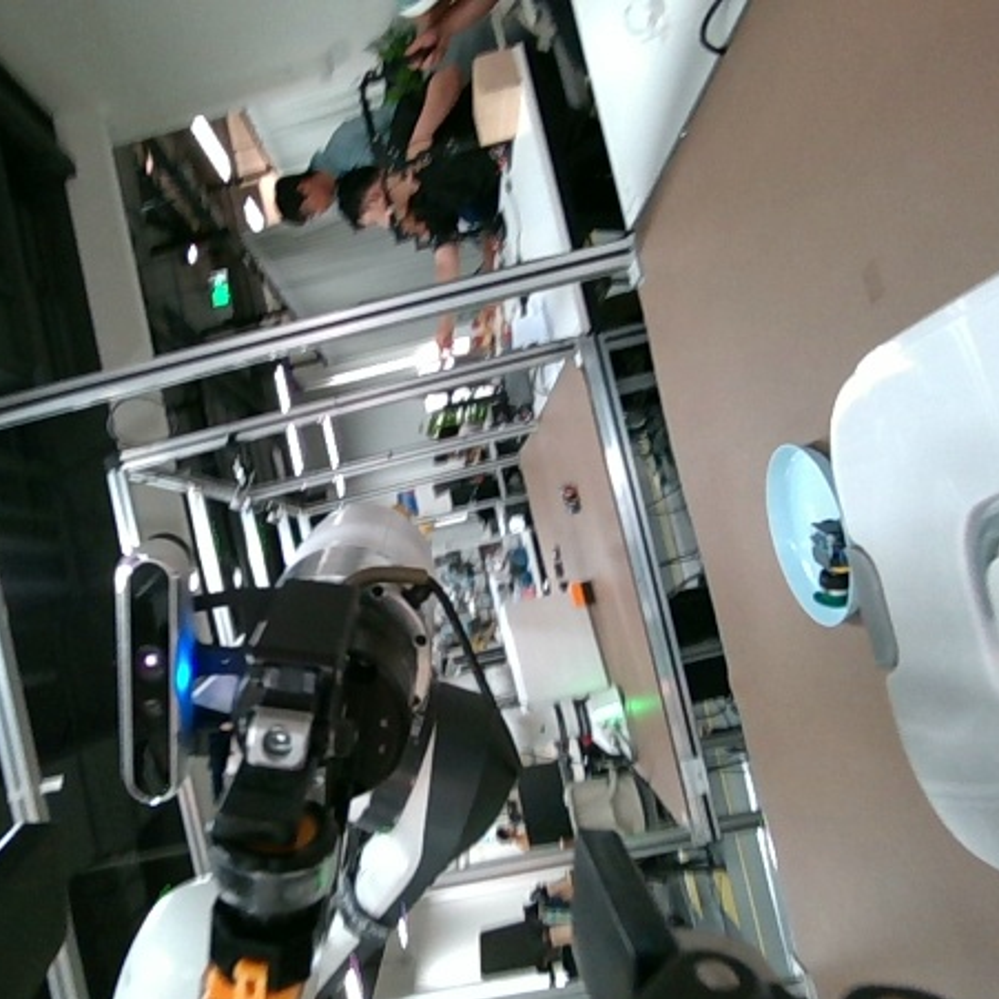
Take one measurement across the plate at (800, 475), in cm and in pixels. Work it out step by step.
True size ≈ 18.1 cm
Edges: (792, 446), (824, 625)
Size in pixels = √((824 − 792)² + (625 − 446)²) = 182 px
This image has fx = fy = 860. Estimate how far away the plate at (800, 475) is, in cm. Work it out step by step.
Distance = focal length × true size ÷ size in pixels = 860 × 18.1 ÷ 182 = 85.5 cm
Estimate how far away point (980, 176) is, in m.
0.511
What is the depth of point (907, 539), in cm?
38.3
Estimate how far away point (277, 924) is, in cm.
32.5
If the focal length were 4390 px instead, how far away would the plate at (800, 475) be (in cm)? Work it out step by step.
Distance = focal length × true size ÷ size in pixels = 4390 × 18.1 ÷ 182 = 436.6 cm
